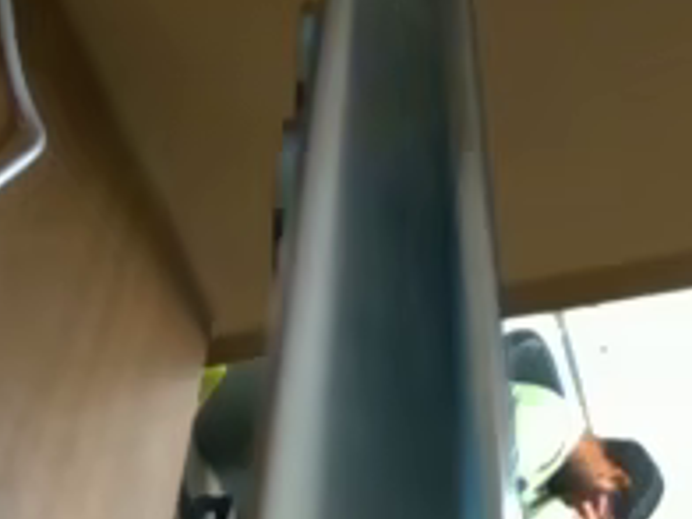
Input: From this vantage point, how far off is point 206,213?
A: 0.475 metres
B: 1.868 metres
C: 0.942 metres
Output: C
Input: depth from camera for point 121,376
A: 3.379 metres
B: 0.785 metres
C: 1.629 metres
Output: B
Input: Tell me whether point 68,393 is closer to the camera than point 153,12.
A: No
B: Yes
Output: B
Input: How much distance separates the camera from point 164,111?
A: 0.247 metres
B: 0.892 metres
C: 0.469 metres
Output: B
